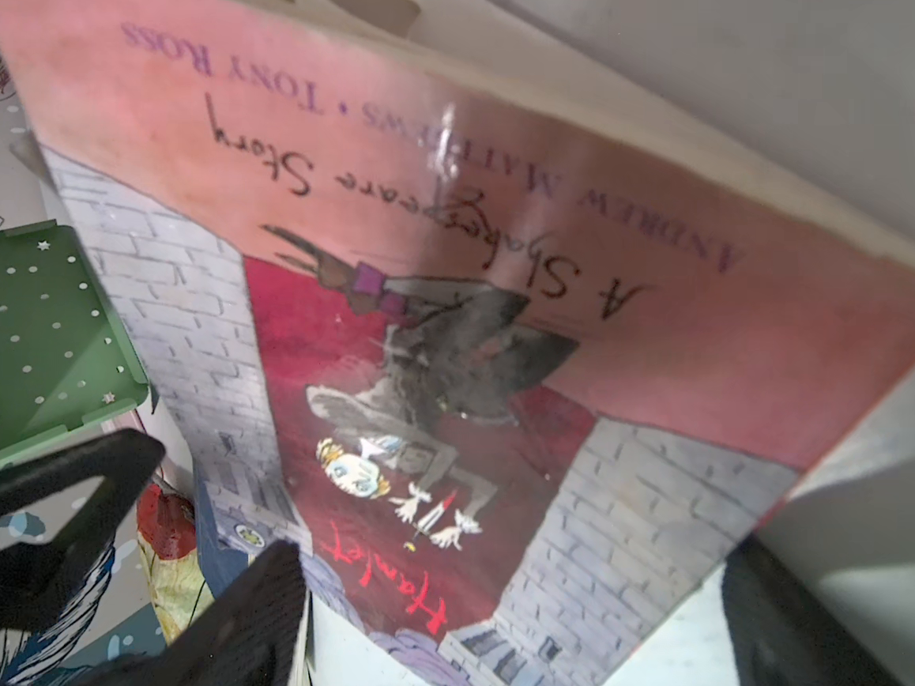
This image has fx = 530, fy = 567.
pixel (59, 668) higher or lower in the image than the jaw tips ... lower
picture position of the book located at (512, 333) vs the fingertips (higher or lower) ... higher
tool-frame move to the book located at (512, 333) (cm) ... 0 to the left; 4 up; 1 forward
